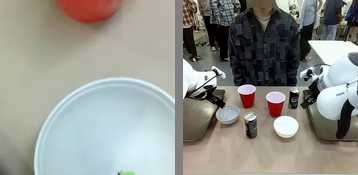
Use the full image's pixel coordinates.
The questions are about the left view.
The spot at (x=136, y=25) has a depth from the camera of 0.262 meters.
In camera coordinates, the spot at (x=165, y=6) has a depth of 0.267 meters.
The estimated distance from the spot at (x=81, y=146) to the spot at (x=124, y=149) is 0.036 meters.
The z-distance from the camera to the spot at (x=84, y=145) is 0.241 meters.
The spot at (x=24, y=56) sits 0.252 meters from the camera.
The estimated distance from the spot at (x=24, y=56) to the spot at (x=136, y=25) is 0.104 meters.
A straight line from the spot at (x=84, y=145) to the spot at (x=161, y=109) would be 0.070 meters long.
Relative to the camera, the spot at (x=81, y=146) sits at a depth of 0.241 meters.
